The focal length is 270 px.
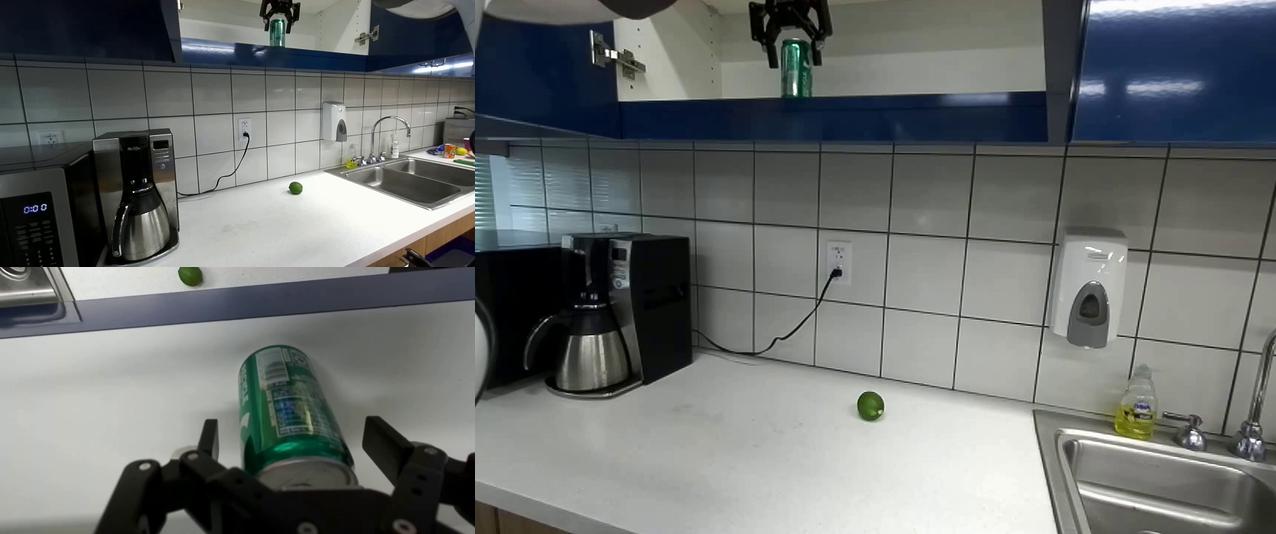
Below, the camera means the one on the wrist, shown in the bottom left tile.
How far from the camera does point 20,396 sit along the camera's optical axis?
212mm

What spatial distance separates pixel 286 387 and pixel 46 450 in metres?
0.232

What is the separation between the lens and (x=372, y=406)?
22.6 centimetres

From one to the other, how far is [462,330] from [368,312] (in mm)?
71

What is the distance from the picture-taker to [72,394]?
0.212 meters

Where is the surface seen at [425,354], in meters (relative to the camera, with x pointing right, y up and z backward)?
(0.137, 0.031, -0.200)

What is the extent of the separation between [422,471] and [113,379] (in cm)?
19.8

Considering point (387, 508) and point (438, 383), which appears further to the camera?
point (438, 383)

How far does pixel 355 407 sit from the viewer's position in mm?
226

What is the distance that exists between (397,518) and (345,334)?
14.4 centimetres

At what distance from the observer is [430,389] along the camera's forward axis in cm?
21.7

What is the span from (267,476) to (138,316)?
0.488ft

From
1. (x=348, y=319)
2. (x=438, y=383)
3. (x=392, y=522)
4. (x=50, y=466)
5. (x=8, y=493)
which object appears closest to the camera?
(x=392, y=522)

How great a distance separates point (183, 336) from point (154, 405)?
0.216ft

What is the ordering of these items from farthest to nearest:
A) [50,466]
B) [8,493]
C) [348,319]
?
[8,493] > [50,466] > [348,319]

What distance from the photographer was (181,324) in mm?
182

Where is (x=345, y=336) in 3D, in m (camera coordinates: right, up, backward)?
(0.074, 0.043, -0.190)

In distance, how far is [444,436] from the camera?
248 mm

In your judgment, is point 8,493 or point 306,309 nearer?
point 306,309

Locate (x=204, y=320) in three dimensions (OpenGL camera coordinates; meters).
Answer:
(-0.024, 0.051, -0.181)

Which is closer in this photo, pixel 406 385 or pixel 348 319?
pixel 348 319

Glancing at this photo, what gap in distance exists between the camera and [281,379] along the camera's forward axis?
0.511ft

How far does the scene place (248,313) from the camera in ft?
0.608
